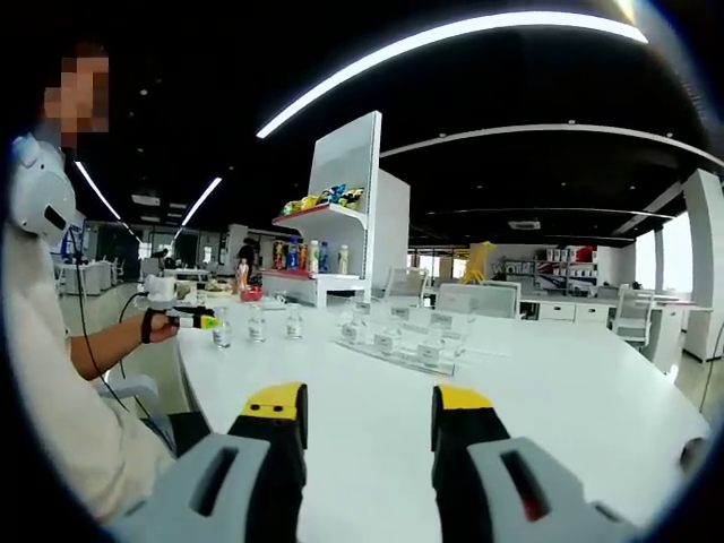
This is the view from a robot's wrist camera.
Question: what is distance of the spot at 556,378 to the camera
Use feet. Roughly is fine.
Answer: 1 foot

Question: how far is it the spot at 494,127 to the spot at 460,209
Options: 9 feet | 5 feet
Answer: 9 feet

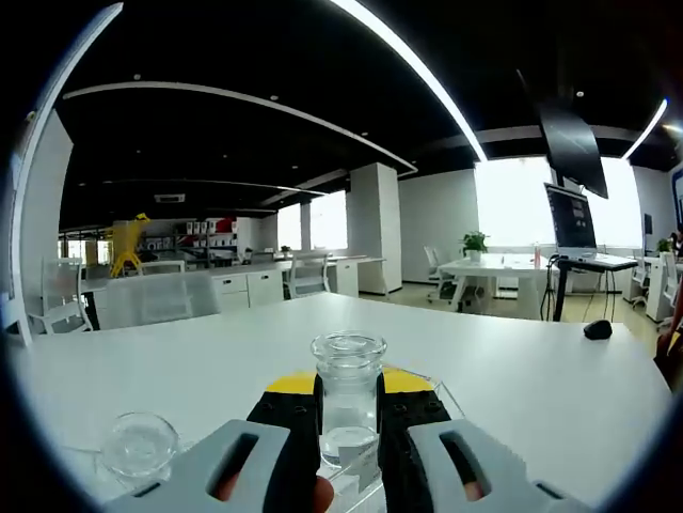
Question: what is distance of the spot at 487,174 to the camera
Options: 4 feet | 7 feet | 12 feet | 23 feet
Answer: 12 feet

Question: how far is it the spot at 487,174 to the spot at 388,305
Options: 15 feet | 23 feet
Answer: 15 feet

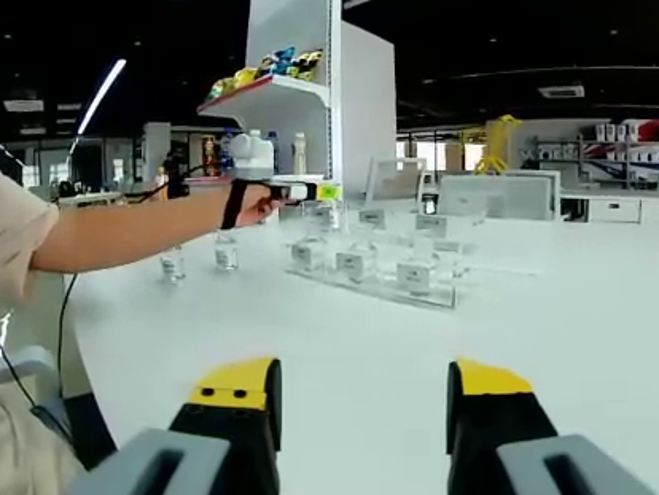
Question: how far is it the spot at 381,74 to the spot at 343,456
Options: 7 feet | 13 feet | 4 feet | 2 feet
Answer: 13 feet

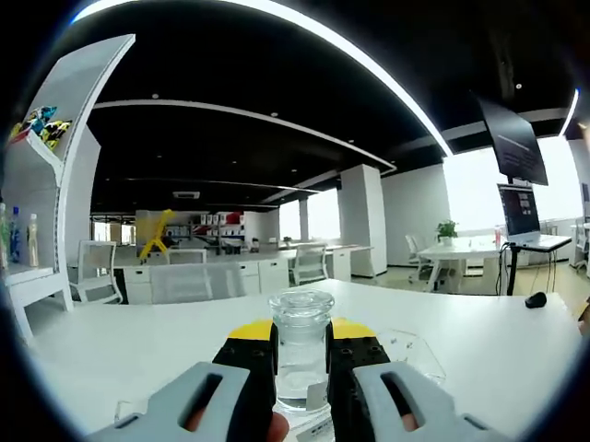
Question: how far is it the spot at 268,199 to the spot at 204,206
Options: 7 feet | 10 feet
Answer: 7 feet

